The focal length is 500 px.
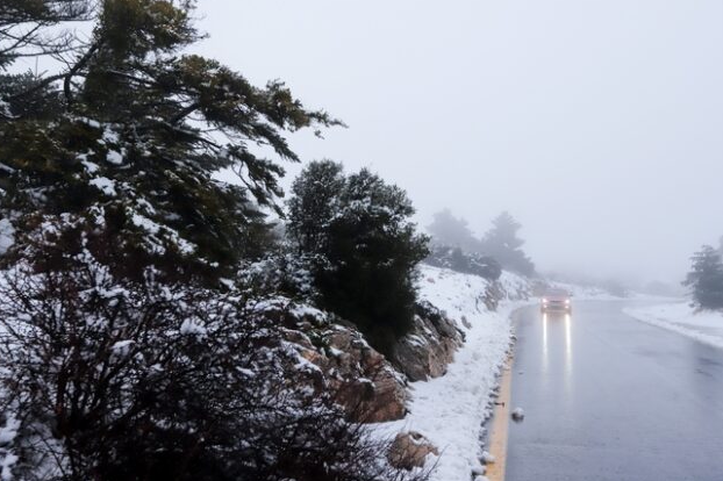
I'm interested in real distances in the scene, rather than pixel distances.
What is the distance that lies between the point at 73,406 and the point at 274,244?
743cm

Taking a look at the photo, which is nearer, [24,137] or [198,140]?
[24,137]

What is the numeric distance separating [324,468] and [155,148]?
6.25 metres

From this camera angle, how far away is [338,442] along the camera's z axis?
3.13 metres

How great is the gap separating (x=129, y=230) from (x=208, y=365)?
134 inches

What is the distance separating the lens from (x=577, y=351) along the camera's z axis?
14.5 meters

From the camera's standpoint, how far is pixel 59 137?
6.88 m

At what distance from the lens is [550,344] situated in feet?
51.8

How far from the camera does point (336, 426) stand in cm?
331

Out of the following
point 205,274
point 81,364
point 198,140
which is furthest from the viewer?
point 198,140

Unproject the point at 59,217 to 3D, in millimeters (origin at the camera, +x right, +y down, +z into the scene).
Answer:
(-2530, -190, 4183)

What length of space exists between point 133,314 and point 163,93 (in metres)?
6.85

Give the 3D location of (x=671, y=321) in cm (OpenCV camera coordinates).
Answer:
(1652, 431, 2677)

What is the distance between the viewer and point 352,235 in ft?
34.2

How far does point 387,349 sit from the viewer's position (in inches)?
381

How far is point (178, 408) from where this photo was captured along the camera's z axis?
2.84 metres

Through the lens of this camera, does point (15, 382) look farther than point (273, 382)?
No

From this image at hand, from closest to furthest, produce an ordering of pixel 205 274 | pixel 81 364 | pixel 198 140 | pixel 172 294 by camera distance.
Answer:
pixel 81 364
pixel 172 294
pixel 205 274
pixel 198 140

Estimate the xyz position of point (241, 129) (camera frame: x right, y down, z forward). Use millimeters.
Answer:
(-2277, -2100, 9454)

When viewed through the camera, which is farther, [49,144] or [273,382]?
[49,144]

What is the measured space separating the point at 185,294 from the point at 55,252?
3.27 ft

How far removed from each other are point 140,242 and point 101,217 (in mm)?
638

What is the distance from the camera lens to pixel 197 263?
18.6ft
